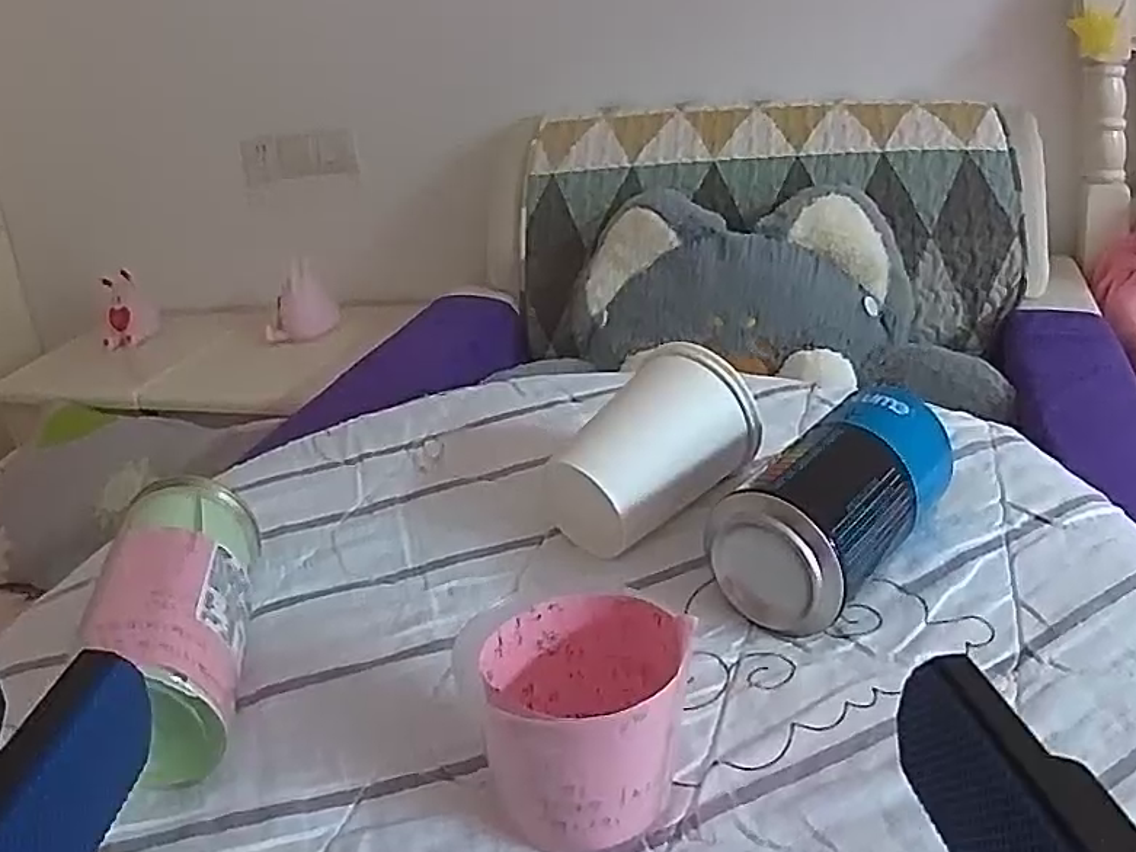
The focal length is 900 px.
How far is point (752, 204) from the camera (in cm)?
109.6
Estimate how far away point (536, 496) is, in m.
0.467
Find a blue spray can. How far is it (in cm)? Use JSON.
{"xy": [835, 518], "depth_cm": 31.8}
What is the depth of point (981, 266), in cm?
98.8
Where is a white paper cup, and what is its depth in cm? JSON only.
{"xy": [653, 467], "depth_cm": 39.8}
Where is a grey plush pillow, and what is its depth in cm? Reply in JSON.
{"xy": [741, 285], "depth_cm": 99.8}
